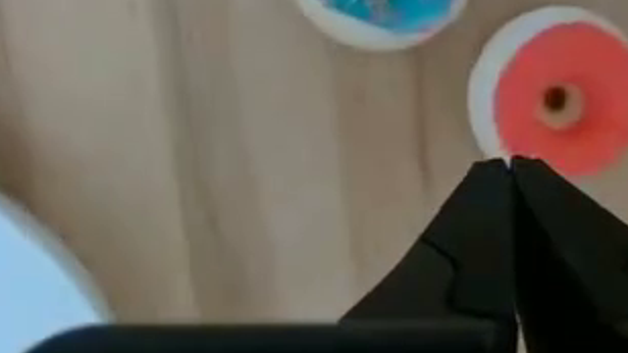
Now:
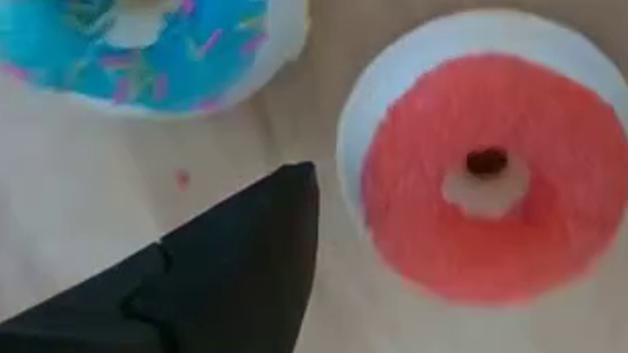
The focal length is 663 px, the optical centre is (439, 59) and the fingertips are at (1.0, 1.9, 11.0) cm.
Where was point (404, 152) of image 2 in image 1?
[521, 80]
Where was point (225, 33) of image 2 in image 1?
out of view
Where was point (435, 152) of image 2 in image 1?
[538, 81]
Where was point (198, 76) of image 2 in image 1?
[421, 12]
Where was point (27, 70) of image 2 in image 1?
out of view
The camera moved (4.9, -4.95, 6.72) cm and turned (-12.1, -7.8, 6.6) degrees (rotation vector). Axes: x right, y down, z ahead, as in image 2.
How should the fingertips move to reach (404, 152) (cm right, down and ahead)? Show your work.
In image 1: (521, 80)
Lens distortion: small
Without the rotation = (521, 80) rotated by (12.1, 7.8, -6.6) degrees = (611, -78)
Parallax in y = -78 - 152 = -230 px
Pixels from centre = -78 - 59 = -137 px
Depth = (focal length · move down - pixels from centre · move ahead) / parallax = (663 · (-4.95) - (-137) · 6.72) / (-230) = (-3281.85 - (-920.64)) / (-230) = -2361.21 / (-230) = 10.3 cm
Right of the camera = (x - centre x) · depth / focal length = (404 - 439) · 10.3 / 663 = -0.5 cm
Down from the camera = (y - centre y) · depth / focal length = (152 - 59) · 10.3 / 663 = 1.4 cm
From the fingertips = (right, down, depth) - fingertips = (-0.5, 1.4, 10.3) - (1.0, 1.9, 11.0) = (-1.5, -0.5, -0.7) cm
If I closed now, would that point be between the fingertips? yes
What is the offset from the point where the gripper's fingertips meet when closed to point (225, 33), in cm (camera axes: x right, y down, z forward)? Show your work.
In image 1: out of view, so can't triangulate
Depth by eye ≈ 9.3 cm
Right of the camera = (x - centre x) · depth / focal length = (225 - 439) · 9.3 / 663 = -3.0 cm
Down from the camera = (y - centre y) · depth / focal length = (33 - 59) · 9.3 / 663 = -0.4 cm
From the fingertips = (right, down, depth) - fingertips = (-3.0, -0.4, 9.3) - (1.0, 1.9, 11.0) = (-4.0, -2.3, -1.7) cm
If I closed now, would that point be between the fingertips? no
